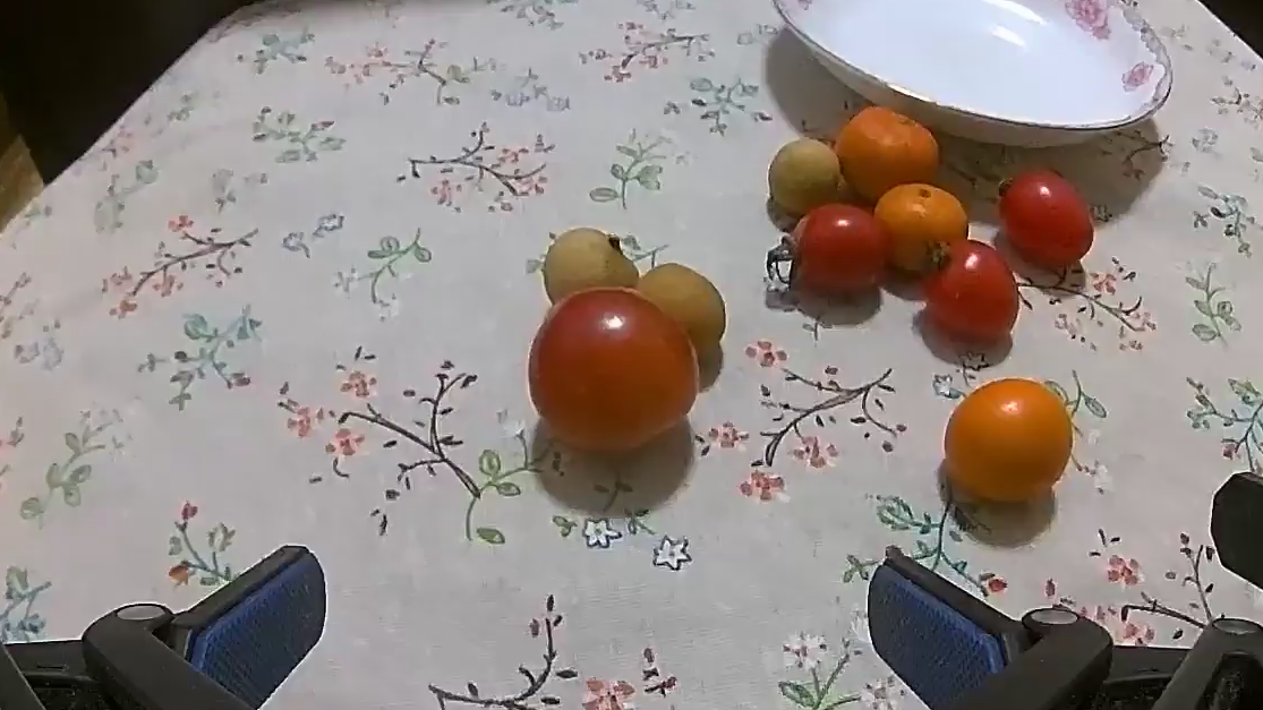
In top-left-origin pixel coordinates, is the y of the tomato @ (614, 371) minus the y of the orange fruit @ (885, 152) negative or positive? positive
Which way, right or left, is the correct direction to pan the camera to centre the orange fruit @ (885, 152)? right
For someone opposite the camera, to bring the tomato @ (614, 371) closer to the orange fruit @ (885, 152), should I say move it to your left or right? left
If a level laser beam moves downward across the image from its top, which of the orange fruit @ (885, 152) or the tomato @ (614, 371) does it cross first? the orange fruit
